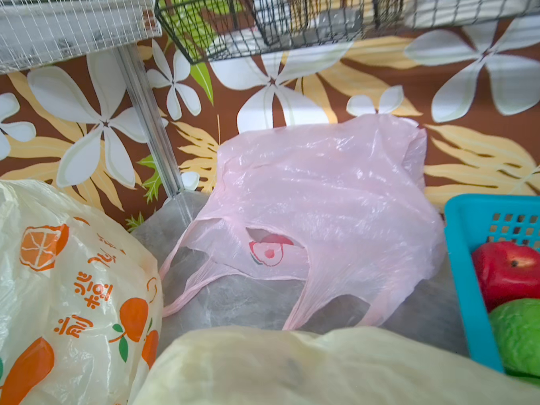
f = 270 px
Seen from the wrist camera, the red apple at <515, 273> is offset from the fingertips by 26.2 cm right.
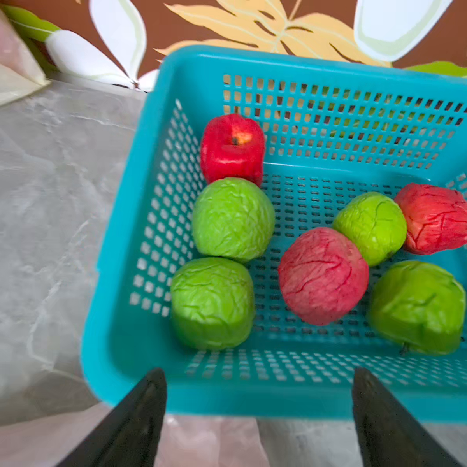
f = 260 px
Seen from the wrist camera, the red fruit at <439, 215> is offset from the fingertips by 16.3 cm right.
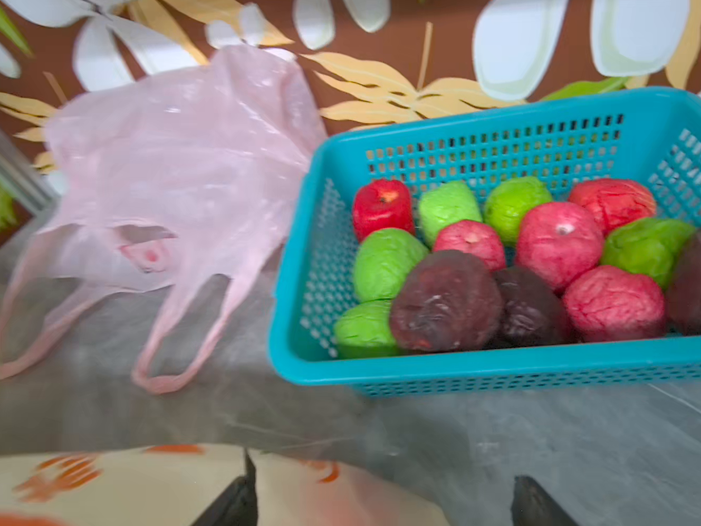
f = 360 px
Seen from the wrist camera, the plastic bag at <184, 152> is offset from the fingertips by 20.7 cm left.
